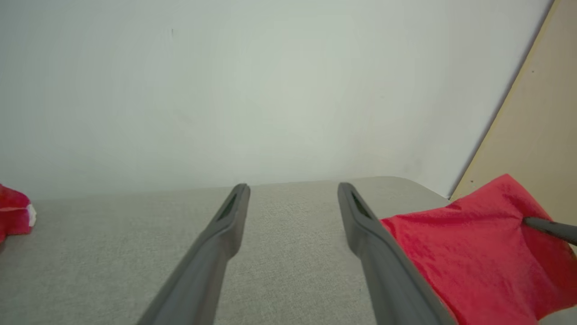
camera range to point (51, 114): 0.38 m.
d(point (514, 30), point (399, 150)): 0.78 m.
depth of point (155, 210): 0.30 m.
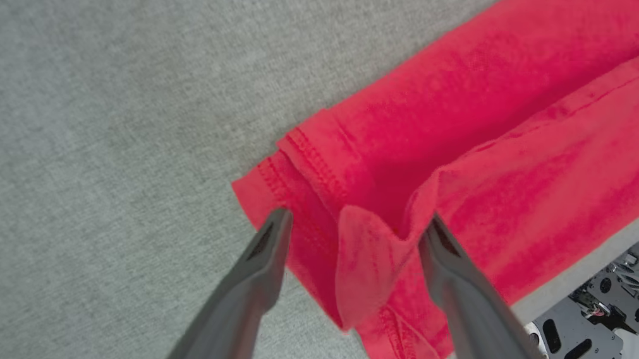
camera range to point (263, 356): 0.12 m.
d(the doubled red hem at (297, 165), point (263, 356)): 0.08 m.
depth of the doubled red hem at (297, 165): 0.11 m.
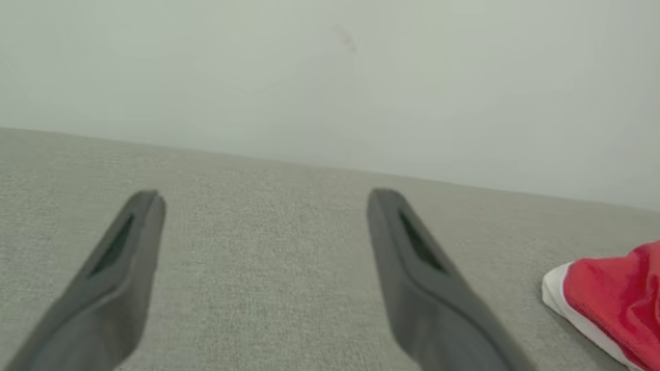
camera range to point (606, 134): 0.74 m.
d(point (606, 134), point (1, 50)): 0.79 m.
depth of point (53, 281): 0.25 m.
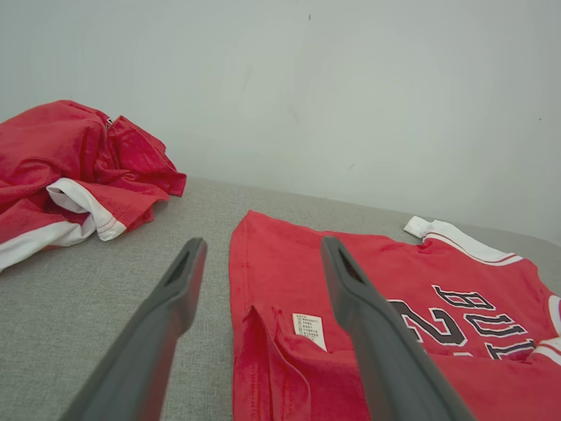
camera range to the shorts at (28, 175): 0.21 m.
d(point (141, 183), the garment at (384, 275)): 0.28 m.
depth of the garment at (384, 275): 0.31 m.
